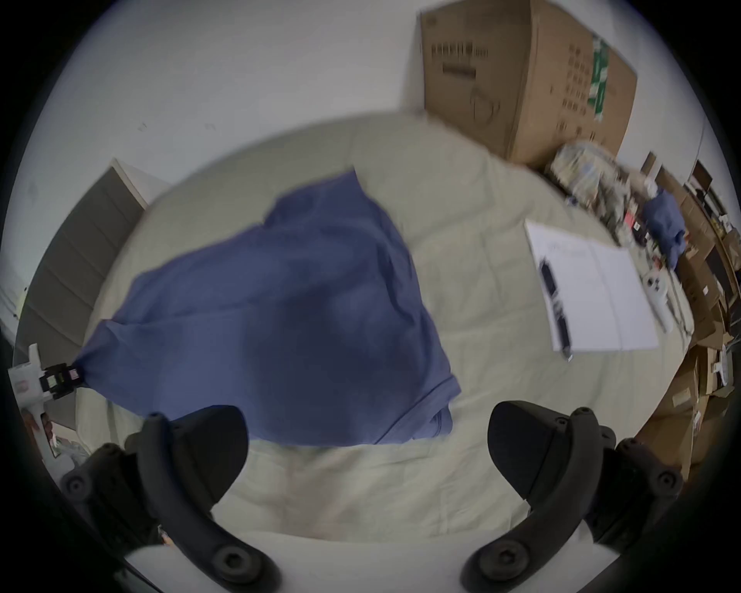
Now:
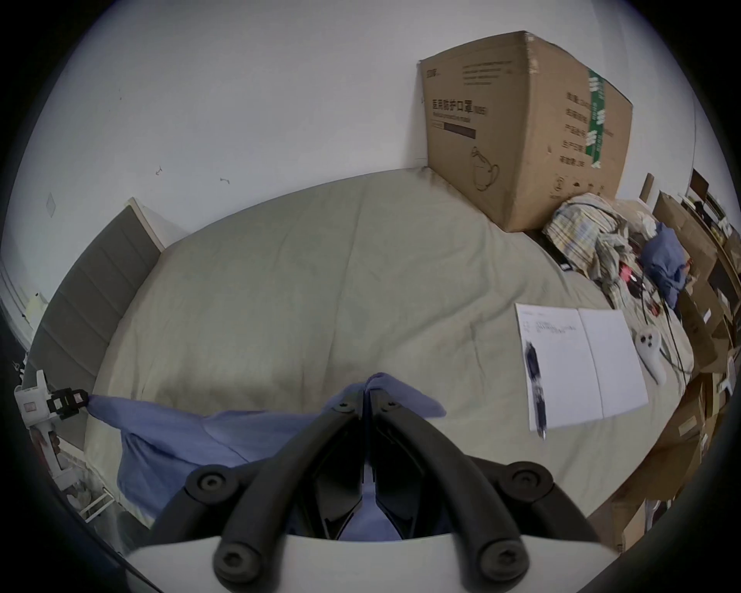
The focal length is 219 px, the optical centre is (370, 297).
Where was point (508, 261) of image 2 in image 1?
[512, 186]
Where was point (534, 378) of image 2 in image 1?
[552, 294]
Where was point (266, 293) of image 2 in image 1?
[252, 215]
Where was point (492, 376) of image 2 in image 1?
[508, 285]
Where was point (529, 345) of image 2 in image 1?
[543, 260]
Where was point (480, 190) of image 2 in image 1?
[480, 126]
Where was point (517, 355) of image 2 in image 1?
[531, 270]
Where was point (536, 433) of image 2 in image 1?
[560, 353]
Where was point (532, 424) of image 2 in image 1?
[554, 342]
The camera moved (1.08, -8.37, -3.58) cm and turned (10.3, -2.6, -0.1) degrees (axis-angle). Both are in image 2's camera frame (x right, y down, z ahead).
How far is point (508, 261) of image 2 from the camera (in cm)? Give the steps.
Same point in image 1: (512, 186)
Lens distortion: too large to triangulate
Depth ≈ 40.3 cm
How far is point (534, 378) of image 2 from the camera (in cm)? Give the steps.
Same point in image 1: (552, 294)
Lens distortion: too large to triangulate
Depth ≈ 24.8 cm
